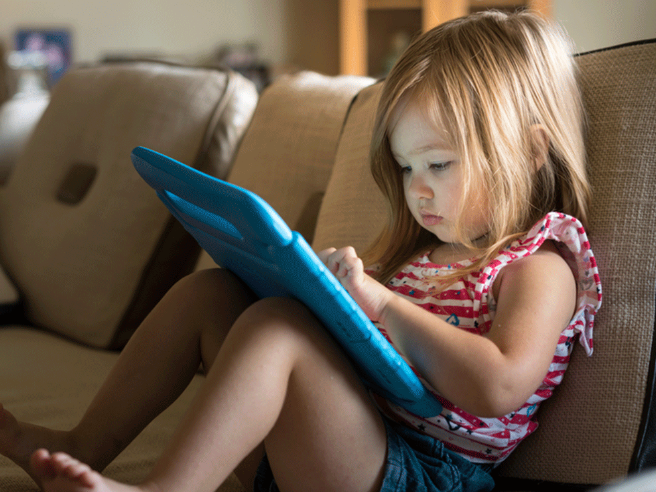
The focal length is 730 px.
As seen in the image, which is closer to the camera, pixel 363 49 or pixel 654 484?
pixel 654 484

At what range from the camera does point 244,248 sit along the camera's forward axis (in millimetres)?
653

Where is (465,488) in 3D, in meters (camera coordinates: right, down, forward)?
(0.14, 0.24, 0.73)

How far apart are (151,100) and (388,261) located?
68 cm

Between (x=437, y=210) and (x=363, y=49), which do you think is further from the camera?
(x=363, y=49)

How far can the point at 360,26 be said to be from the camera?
317 cm

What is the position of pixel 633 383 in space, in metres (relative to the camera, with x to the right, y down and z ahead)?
(0.30, 0.14, 0.72)

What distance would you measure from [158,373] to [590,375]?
45cm

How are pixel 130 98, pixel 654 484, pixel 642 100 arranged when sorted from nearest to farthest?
1. pixel 654 484
2. pixel 642 100
3. pixel 130 98

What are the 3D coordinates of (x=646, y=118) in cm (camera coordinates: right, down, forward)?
(34, -13, 77)

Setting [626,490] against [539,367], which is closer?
[626,490]

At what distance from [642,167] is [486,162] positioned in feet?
0.53

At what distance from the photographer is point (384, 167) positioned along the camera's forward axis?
2.87 feet

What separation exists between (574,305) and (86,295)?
88 cm

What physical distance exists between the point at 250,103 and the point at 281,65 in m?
2.17

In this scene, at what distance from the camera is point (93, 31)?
3.55 m

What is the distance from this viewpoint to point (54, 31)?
3.51 metres

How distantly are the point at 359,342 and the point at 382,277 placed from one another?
0.29m

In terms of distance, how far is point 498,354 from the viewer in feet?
2.11

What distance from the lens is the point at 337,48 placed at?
3452mm

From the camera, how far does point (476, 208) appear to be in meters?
0.78

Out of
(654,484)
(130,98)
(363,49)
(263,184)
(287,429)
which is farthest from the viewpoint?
(363,49)

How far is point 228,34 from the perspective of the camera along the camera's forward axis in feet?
11.5
